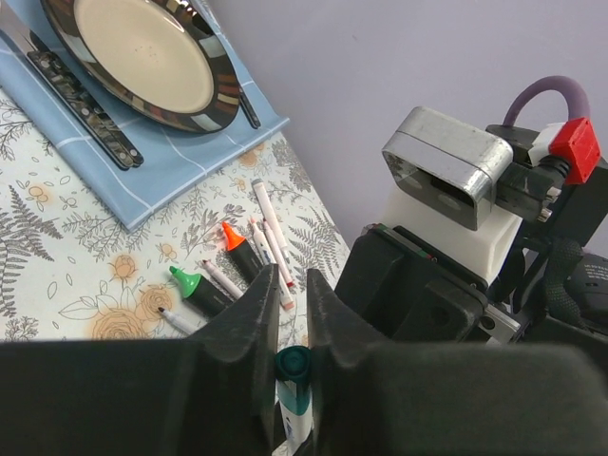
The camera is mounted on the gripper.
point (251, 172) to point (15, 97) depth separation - 0.191 m.
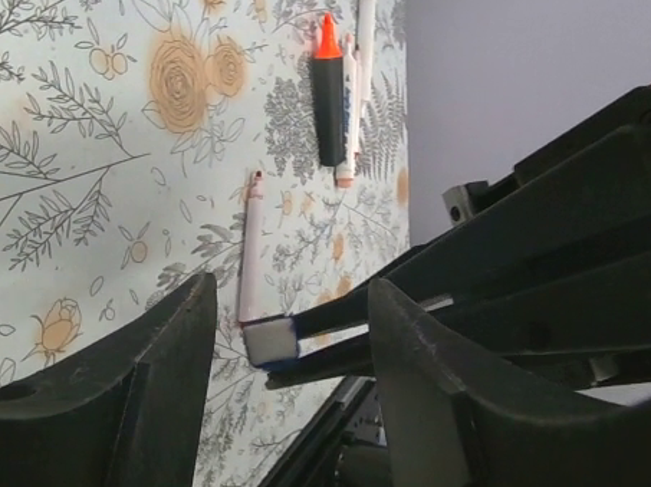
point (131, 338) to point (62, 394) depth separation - 0.026 m.
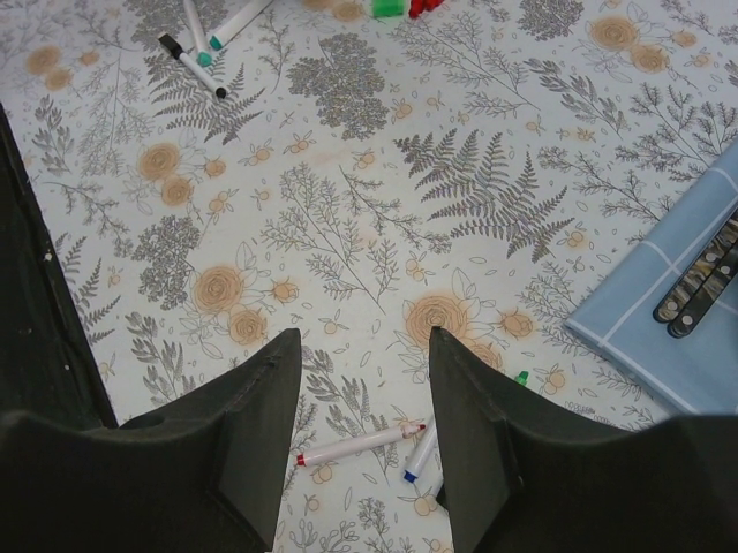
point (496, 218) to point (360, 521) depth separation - 0.065 m.
